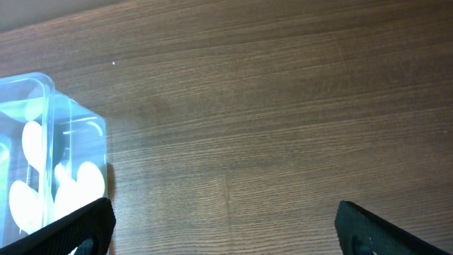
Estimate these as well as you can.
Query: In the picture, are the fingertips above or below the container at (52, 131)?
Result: below
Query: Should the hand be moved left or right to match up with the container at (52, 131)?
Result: left
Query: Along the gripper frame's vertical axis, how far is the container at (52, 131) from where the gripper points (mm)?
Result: down by 51 millimetres
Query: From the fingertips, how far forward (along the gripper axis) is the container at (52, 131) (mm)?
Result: 181 millimetres
